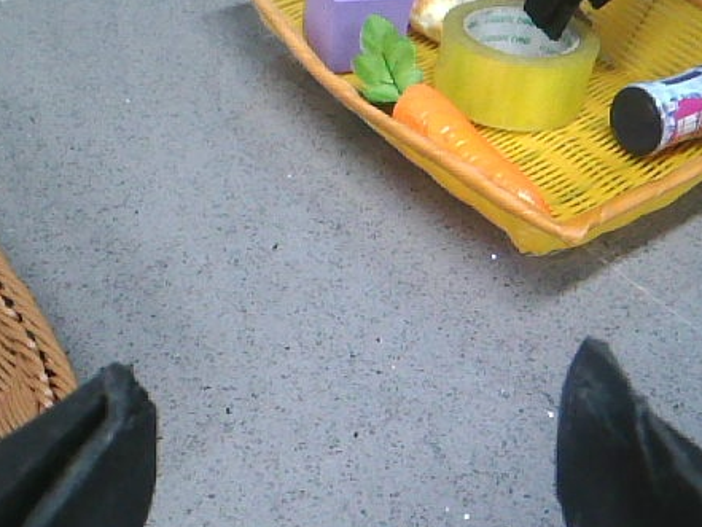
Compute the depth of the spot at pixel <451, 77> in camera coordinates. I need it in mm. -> 542
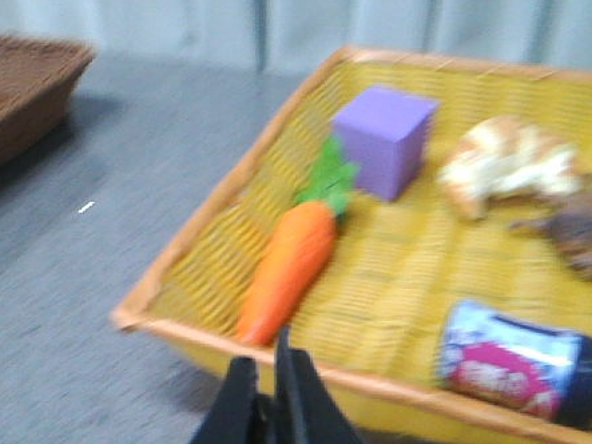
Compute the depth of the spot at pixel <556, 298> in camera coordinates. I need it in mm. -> 440
